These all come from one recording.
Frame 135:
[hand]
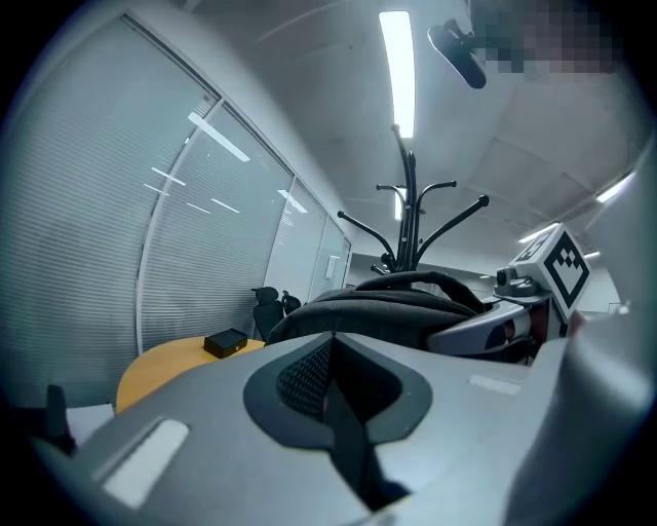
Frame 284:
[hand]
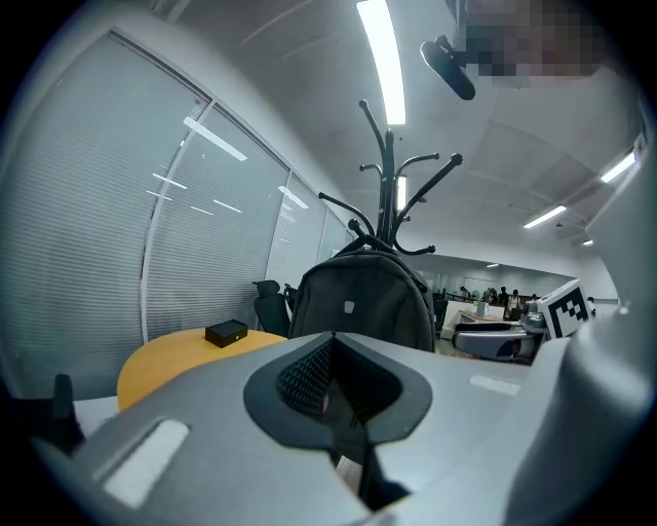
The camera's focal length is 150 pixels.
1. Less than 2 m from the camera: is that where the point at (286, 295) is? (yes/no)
Yes.
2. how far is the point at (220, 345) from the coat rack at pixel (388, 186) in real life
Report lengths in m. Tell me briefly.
Somewhere around 1.05 m.
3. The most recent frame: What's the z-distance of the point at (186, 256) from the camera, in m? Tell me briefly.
It's 0.83 m away.
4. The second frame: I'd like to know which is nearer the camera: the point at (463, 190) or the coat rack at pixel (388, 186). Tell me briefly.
The coat rack at pixel (388, 186), I think.
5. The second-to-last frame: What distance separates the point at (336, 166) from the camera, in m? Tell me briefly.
About 2.63 m from the camera.
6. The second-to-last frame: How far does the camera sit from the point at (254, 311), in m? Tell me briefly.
About 1.10 m.
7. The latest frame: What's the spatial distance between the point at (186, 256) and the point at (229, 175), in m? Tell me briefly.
It's about 0.70 m.
